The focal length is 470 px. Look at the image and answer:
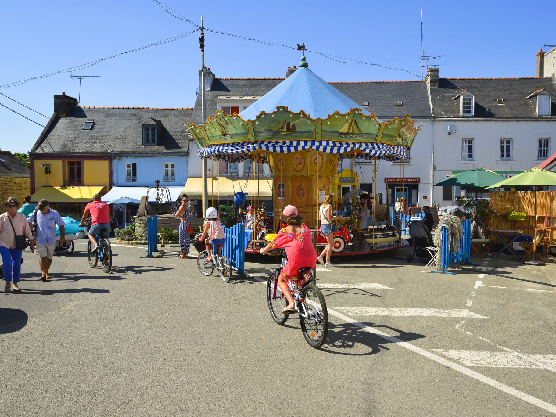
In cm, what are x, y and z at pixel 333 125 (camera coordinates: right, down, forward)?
(145, -216, 1234)

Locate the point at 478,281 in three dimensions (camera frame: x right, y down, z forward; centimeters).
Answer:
(403, 147, 947)

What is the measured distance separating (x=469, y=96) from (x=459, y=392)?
29.6 metres

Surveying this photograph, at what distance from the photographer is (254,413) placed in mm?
3834

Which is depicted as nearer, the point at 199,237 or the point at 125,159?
the point at 199,237

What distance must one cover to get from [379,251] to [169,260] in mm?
5688

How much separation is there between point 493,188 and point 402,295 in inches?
328

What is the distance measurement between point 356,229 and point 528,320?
6.99m

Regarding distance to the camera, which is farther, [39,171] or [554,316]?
[39,171]

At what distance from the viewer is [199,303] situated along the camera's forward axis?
7.56 m

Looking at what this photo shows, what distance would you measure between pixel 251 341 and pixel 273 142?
774 cm

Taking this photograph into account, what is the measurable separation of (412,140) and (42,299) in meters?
11.2

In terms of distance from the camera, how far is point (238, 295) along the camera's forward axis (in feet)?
26.7

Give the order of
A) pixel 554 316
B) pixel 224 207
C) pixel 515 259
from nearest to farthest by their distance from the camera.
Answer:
pixel 554 316 < pixel 515 259 < pixel 224 207

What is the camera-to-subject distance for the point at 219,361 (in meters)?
4.99

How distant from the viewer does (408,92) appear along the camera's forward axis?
32151 millimetres

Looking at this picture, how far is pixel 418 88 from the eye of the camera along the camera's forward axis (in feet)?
107

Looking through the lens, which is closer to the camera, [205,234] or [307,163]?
[205,234]

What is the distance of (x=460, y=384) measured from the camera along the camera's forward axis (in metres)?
4.40

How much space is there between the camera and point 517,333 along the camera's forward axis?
19.7 feet

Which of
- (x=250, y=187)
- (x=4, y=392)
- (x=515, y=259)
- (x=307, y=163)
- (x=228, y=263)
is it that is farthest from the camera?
(x=250, y=187)

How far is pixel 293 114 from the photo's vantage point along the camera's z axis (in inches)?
482

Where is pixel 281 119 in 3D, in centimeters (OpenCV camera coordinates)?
(10, -233, 1232)
